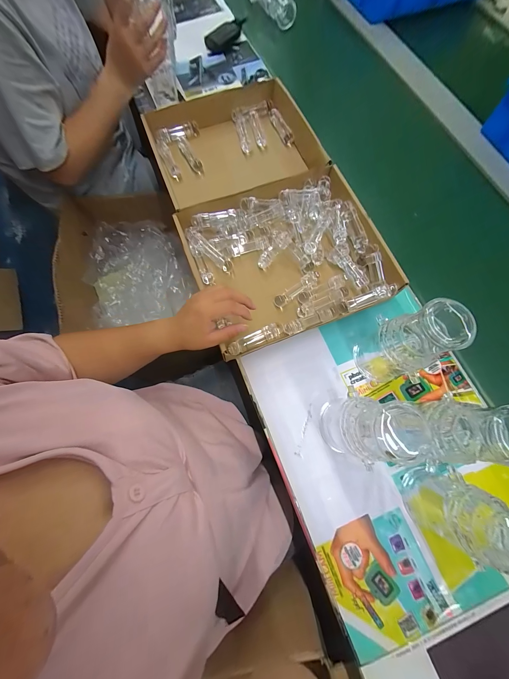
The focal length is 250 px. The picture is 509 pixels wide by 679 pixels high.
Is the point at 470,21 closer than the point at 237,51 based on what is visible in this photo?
No

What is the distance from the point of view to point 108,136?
60.4 cm

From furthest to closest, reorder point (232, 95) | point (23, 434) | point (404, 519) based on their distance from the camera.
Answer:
1. point (232, 95)
2. point (404, 519)
3. point (23, 434)

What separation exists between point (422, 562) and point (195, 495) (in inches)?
12.65

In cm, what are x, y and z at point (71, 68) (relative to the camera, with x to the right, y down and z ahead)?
(-37.5, -55.6, 51.4)

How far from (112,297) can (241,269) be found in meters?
0.43

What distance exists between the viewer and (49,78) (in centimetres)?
45.1

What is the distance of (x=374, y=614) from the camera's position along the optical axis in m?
0.32

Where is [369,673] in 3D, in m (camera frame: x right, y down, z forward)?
(0.172, 0.500, 0.374)

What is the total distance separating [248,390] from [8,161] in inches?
30.01

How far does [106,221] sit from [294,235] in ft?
1.84

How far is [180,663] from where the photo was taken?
0.18 m

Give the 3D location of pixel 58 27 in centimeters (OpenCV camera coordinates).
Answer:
(-37.5, -59.6, 47.8)

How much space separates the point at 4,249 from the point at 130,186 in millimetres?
1280

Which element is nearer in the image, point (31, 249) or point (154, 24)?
point (154, 24)

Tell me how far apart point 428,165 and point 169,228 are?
2.416 feet

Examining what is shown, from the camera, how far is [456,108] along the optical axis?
22.90 inches

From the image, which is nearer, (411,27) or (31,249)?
(411,27)

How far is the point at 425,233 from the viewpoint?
728mm

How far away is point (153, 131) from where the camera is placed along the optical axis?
0.55m

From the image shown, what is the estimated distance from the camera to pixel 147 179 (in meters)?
0.73

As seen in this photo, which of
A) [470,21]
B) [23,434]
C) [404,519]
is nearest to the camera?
[23,434]

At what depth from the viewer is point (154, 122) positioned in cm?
53.3
